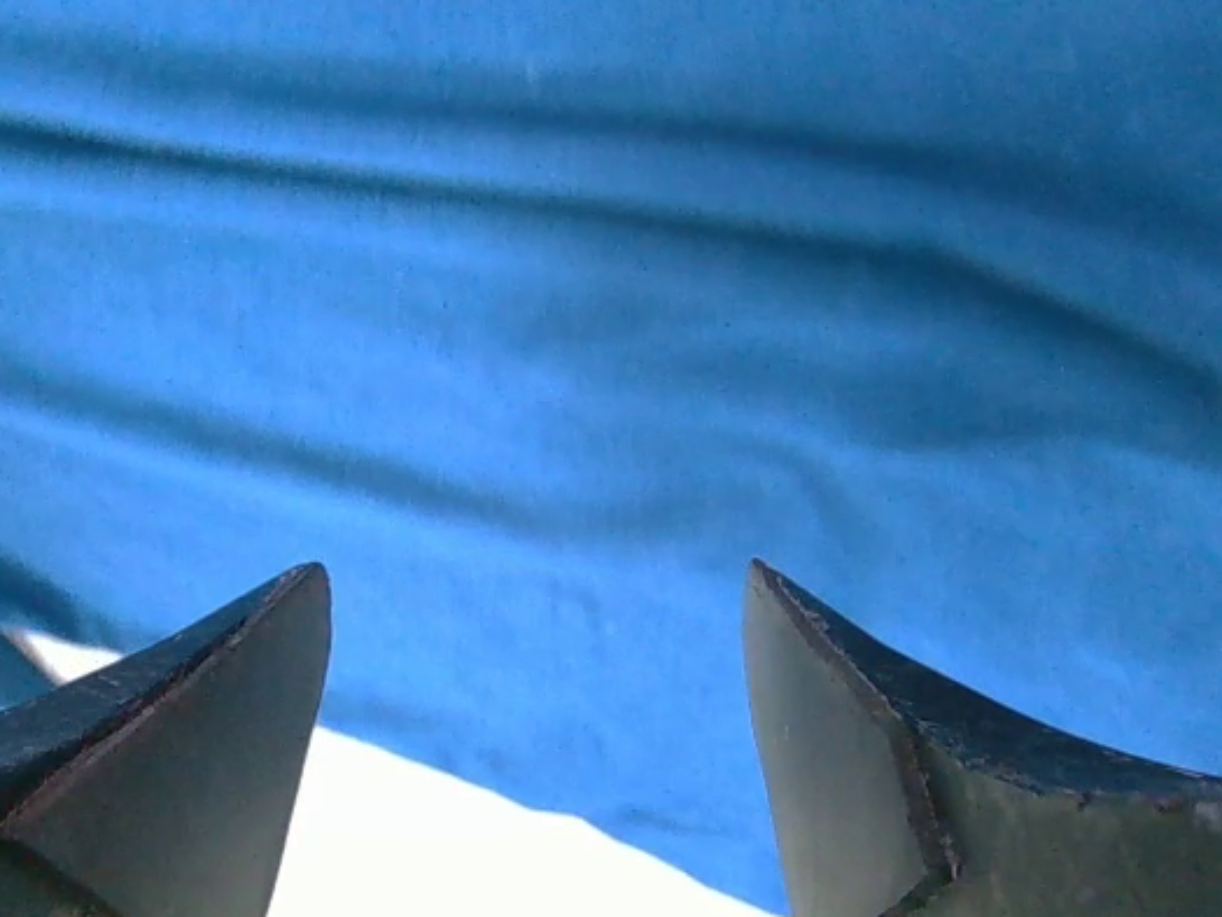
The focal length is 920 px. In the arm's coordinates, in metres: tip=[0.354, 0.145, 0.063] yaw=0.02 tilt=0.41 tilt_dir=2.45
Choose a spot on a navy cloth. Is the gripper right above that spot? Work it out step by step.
Navy cloth: pixel (523, 271)
Going straight down, the gripper lands at: (615, 432)
Error right in the image ~ -0.017 m
Error up in the image ~ 0.033 m
Image right, in the arm's axes = (cos(yaw), sin(yaw)) = (cos(0.02), sin(0.02)) = (1.000, 0.020)
Image up, in the arm's axes = (-sin(yaw), cos(yaw)) = (-0.020, 1.000)
Move = error right * image right + error up * image up = -0.017 * (1.000, 0.020) + 0.033 * (-0.020, 1.000) = (-0.018, 0.033) m
Goal = tip + move = (0.354, 0.145) + (-0.018, 0.033) = (0.336, 0.178) m
Distance to move = sqrt((-0.018)**2 + 0.033**2) = 0.038 m
Lined up (within 0.02 m)? 0.038 >= 0.02, so no
